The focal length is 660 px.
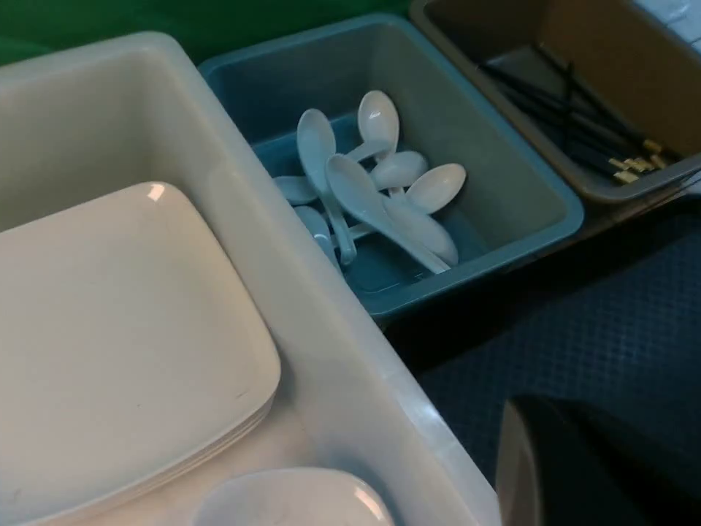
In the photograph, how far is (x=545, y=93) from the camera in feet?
2.450

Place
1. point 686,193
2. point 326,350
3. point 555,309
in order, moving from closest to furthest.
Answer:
point 326,350
point 555,309
point 686,193

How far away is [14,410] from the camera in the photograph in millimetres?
443

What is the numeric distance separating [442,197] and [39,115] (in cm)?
34.7

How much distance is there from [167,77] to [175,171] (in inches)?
3.45

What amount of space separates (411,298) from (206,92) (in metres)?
0.218

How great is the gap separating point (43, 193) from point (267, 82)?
22.4 centimetres

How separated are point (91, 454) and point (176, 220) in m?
0.197

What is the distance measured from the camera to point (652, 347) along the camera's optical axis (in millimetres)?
559

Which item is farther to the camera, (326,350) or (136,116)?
(136,116)

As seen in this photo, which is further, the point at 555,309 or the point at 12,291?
the point at 555,309

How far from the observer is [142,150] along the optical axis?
1.824ft

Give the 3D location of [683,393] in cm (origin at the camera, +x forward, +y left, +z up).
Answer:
(53.7, -26.1, -10.3)

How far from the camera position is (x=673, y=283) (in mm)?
600

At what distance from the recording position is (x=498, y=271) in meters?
0.508

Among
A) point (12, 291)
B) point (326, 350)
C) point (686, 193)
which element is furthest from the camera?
point (686, 193)

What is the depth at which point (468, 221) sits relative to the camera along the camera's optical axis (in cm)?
62.6

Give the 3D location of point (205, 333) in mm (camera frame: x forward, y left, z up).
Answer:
(493, 110, -53)

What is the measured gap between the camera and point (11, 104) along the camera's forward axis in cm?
46.3

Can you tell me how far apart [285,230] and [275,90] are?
0.244 meters

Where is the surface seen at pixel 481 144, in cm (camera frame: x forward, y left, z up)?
(61.0, -11.8, 10.8)

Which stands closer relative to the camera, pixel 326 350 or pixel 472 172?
pixel 326 350

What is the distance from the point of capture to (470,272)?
486 millimetres
